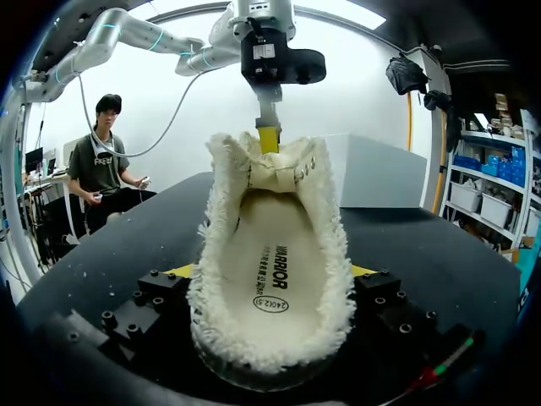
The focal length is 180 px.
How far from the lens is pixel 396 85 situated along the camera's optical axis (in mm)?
910

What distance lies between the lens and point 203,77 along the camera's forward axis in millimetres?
1216

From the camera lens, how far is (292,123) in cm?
139.6

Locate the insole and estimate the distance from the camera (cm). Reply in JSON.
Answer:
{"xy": [270, 263], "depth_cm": 11.5}

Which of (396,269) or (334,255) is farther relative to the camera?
(396,269)

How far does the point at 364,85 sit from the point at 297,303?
1813 mm

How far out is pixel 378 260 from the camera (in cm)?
15.3

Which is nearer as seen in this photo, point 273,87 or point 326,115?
point 273,87

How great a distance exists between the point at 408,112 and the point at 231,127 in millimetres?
1508

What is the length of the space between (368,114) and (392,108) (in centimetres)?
30.2

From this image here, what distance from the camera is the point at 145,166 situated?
143.5 centimetres

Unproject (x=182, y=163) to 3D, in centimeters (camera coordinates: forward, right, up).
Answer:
(145.9, -81.3, 34.7)

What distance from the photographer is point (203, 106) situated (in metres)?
1.308

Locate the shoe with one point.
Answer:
(270, 339)

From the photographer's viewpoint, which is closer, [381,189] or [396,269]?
[396,269]

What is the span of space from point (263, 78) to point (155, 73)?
185.9cm

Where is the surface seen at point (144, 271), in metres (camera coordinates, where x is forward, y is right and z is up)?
(0.109, -0.102, -0.056)

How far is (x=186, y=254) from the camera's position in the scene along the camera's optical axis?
145 millimetres

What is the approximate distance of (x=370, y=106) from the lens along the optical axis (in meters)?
1.283
